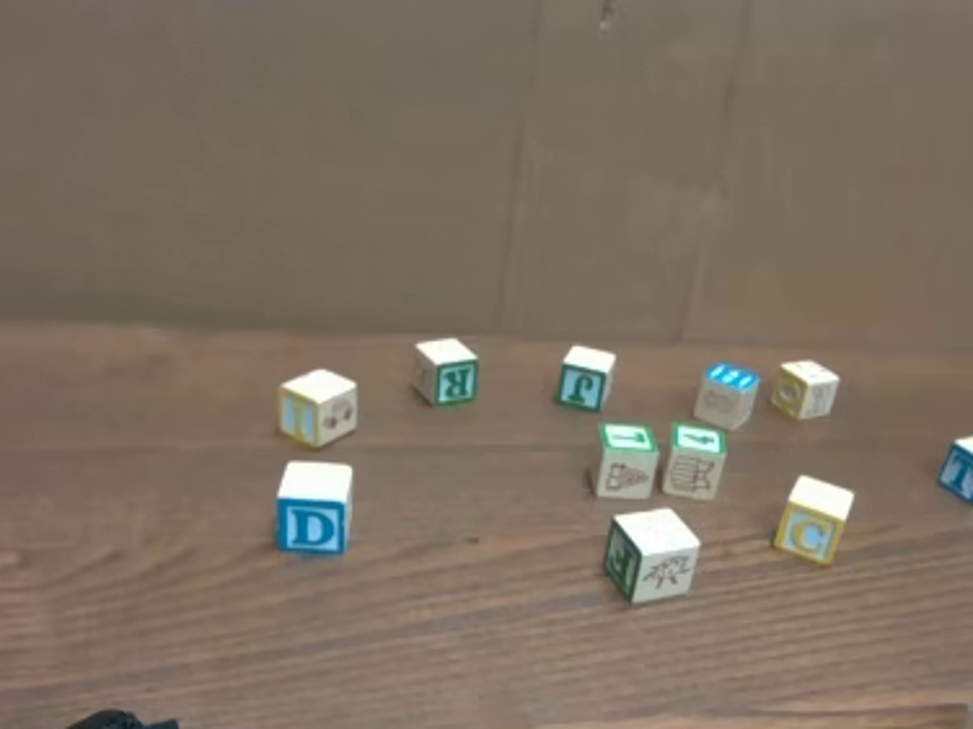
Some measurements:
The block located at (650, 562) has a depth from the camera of 0.373 meters.
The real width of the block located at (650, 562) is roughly 0.047 meters.
